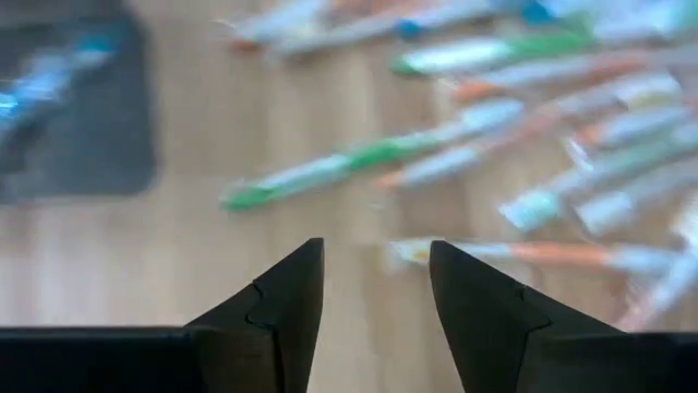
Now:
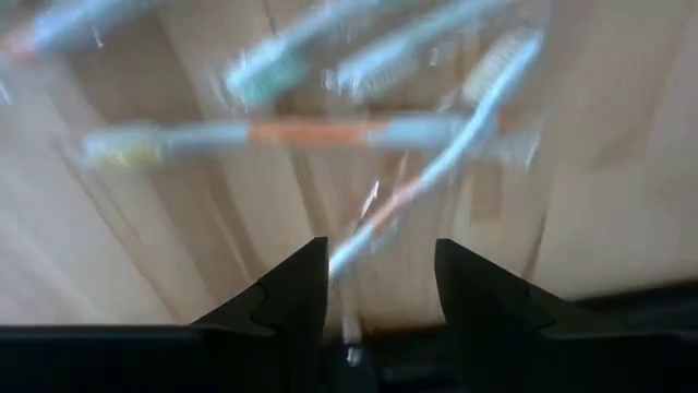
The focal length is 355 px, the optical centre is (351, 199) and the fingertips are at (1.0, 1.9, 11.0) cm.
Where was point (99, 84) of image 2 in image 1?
[412, 211]
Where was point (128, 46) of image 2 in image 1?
[437, 193]
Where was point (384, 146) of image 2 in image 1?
[612, 270]
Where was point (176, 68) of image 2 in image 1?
[464, 206]
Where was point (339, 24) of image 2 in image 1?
[583, 183]
